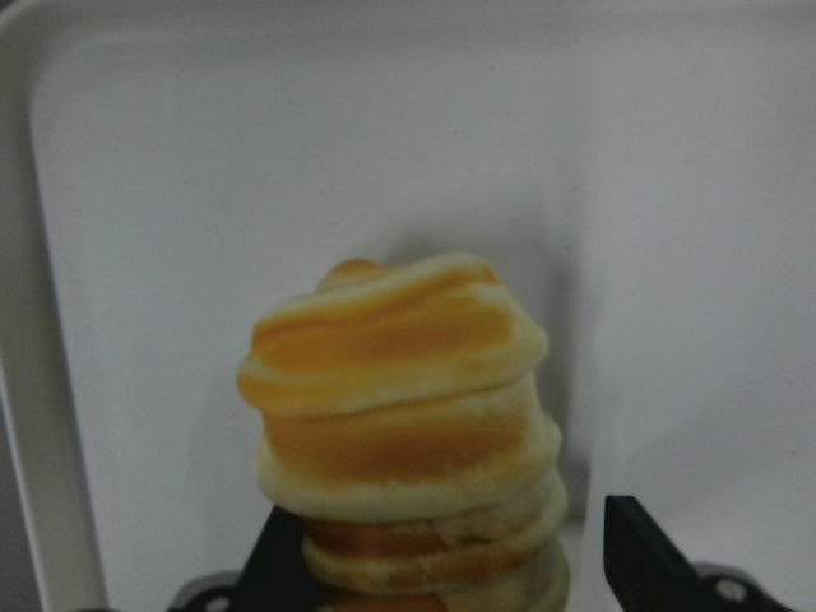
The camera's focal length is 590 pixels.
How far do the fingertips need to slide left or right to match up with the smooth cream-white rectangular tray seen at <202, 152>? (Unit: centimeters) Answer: left: 6.2 cm
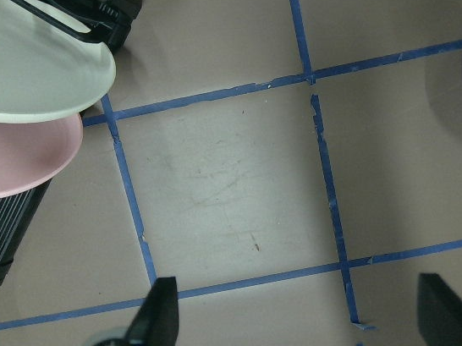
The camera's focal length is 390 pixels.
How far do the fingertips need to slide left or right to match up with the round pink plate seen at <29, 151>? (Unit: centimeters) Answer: left: 24.2 cm
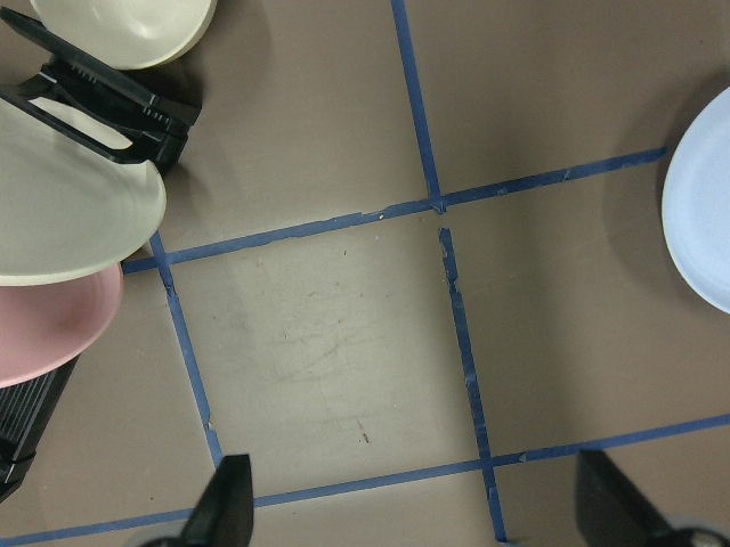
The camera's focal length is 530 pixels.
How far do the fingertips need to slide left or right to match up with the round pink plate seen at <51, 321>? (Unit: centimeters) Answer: left: 23.5 cm
